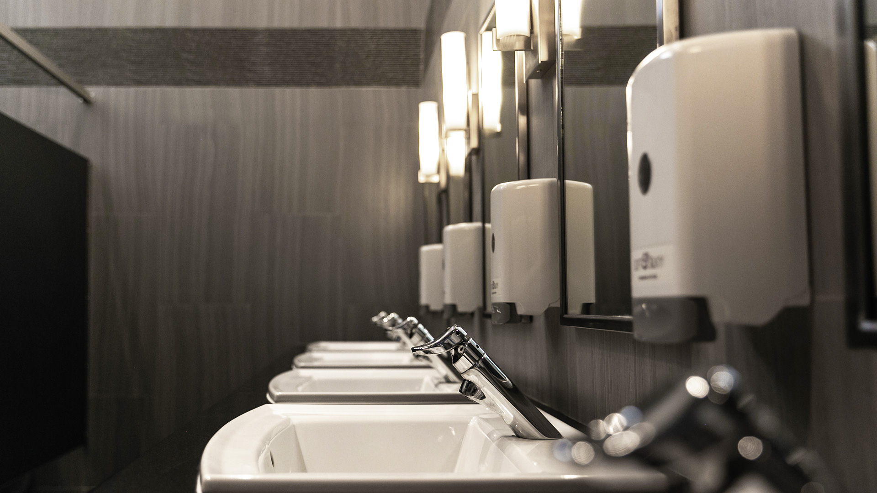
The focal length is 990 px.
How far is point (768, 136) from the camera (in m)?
0.823
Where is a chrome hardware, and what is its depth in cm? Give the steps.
Location: (490, 385)
Edges: (439, 338), (559, 437)
Size in the image = sqrt((559 - 439)^2 + (437 - 338)^2) = 156 px
True size: about 17.4 cm
Depth = focal length * true size / size in the image = 990 * 17.4 / 156 = 110.4 cm
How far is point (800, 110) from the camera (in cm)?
83.1
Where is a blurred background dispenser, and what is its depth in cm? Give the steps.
Location: (716, 184)
Edges: (701, 337), (727, 34)
Size in the image = sqrt((727 - 701)^2 + (337 - 34)^2) = 304 px
True size: about 25.3 cm
Depth = focal length * true size / size in the image = 990 * 25.3 / 304 = 82.4 cm
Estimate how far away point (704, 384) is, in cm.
68.3
